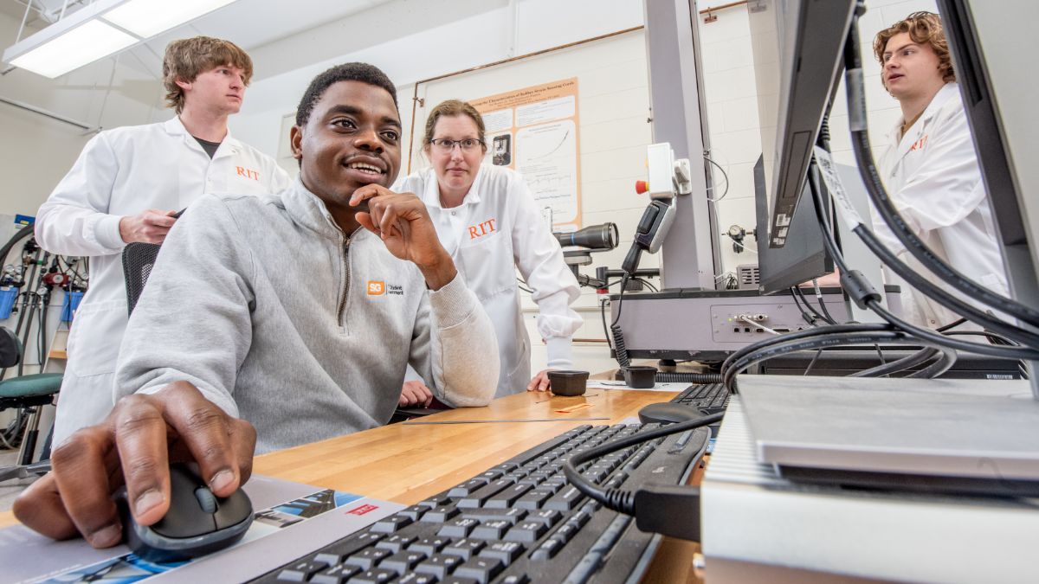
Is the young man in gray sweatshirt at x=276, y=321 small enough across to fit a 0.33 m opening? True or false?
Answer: False
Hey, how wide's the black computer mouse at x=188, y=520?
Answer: Just about 0.055 m.
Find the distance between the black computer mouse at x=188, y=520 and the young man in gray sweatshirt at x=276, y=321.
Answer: 0.514 m
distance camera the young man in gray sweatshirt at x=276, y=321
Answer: It's 0.813 m away.
